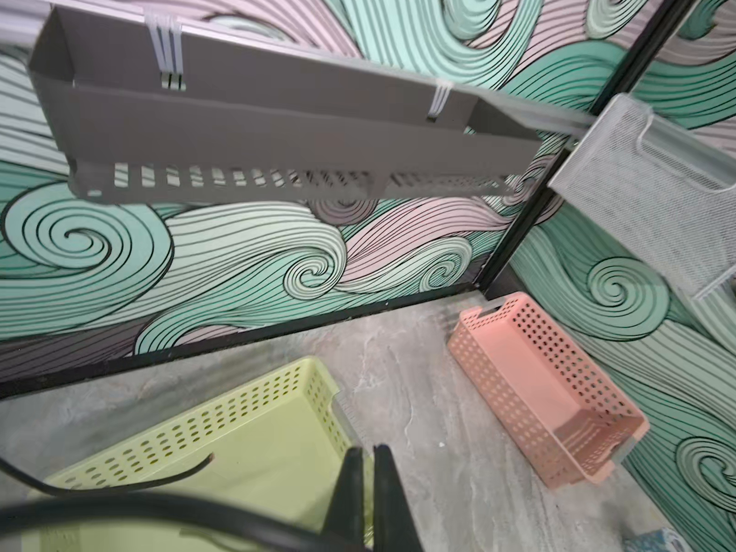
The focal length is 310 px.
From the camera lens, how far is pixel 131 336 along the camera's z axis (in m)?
0.45

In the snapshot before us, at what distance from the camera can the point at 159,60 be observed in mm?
249

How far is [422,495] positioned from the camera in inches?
16.57

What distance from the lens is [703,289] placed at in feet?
1.34

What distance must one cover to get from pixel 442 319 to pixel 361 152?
49.5 centimetres

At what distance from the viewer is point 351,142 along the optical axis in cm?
22.4

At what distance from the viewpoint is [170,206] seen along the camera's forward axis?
0.36 meters

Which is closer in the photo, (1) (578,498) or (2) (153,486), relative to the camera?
(2) (153,486)

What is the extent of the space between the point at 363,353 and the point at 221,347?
238mm

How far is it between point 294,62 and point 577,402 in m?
0.70

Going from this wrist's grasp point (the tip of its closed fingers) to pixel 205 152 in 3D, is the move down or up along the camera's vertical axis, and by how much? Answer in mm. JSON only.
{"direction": "up", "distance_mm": 122}

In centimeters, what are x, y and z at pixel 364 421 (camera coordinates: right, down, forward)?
(-0.6, 20.9, 46.9)

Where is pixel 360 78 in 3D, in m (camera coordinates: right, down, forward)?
(-0.008, -0.194, 0.329)

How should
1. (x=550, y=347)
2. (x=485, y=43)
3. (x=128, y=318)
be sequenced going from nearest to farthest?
1. (x=485, y=43)
2. (x=128, y=318)
3. (x=550, y=347)

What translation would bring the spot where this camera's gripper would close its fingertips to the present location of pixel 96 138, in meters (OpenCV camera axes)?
(-0.143, -0.120, 0.070)

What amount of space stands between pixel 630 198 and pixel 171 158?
592 millimetres

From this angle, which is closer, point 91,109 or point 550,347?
point 91,109

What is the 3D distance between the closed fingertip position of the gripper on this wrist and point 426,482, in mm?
413

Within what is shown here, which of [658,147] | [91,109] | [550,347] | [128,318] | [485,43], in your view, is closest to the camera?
[91,109]

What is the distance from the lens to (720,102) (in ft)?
1.47

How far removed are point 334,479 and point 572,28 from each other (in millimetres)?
665

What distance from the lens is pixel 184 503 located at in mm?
49

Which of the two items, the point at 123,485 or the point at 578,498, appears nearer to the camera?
the point at 123,485

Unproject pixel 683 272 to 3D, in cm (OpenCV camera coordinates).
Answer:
(43.6, -0.5, 42.7)

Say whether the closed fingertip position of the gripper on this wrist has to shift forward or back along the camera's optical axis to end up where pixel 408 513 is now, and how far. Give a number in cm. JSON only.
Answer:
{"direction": "back", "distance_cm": 2.7}

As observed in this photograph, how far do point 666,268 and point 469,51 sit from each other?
1.301 ft

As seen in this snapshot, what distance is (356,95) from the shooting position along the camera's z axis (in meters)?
0.34
